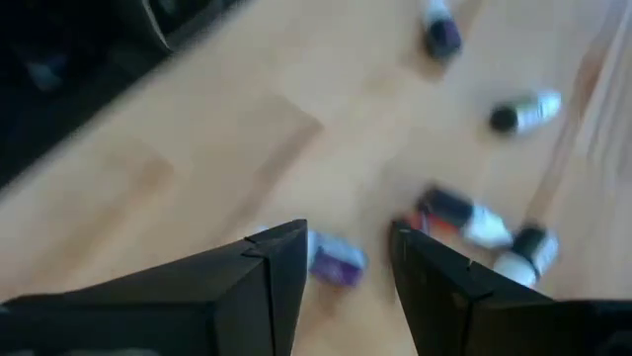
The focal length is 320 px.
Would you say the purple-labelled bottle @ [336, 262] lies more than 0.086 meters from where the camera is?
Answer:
yes
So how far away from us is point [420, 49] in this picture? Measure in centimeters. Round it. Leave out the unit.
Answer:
22
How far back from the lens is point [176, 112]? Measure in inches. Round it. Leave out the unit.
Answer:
7
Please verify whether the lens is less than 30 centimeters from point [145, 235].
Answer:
yes
